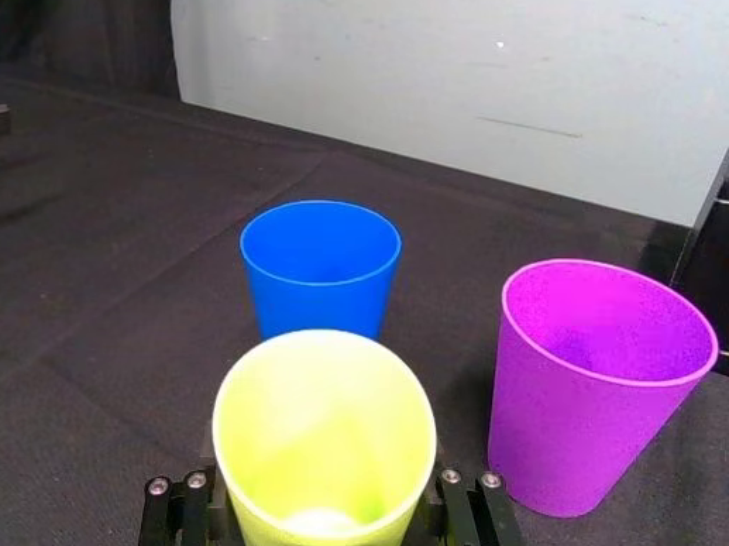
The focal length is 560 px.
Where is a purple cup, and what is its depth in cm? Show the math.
Location: (588, 387)
Opposite edges: (500, 315), (650, 440)
Size in pixels = sqrt((650 - 500)^2 + (440 - 315)^2) = 195 px
Physical size: about 6.0 cm
Depth = focal length * physical size / size in pixels = 560 * 6.0 / 195 = 17.2 cm
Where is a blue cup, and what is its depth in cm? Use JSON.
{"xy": [319, 273], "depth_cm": 26.9}
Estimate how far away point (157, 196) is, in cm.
43.2
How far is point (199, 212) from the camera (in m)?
0.412
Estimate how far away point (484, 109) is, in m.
0.681
